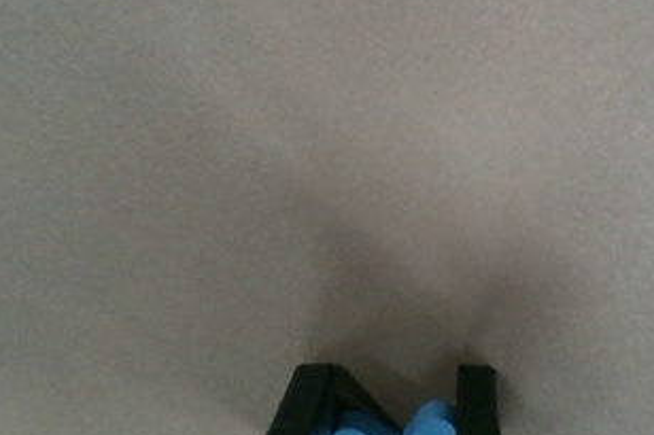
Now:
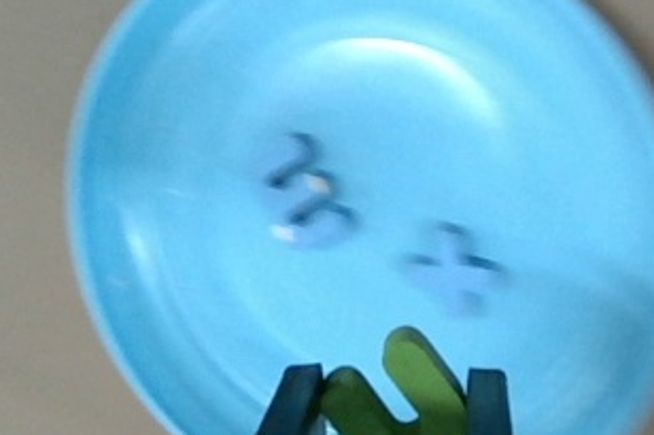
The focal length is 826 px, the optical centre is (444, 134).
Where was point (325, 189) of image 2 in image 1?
out of view
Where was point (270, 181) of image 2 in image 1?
out of view
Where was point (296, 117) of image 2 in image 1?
out of view
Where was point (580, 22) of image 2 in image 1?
out of view
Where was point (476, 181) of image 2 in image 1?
out of view
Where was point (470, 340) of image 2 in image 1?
out of view
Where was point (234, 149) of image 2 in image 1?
out of view
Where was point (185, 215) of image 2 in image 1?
out of view
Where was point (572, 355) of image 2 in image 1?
out of view
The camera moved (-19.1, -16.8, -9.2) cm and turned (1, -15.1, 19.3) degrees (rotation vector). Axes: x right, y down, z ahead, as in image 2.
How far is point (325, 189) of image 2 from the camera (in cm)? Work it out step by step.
In image 1: out of view, so can't triangulate
Estimated depth ≈ 26.6 cm
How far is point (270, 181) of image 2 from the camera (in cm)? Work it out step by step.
In image 1: out of view, so can't triangulate
Estimated depth ≈ 27.0 cm
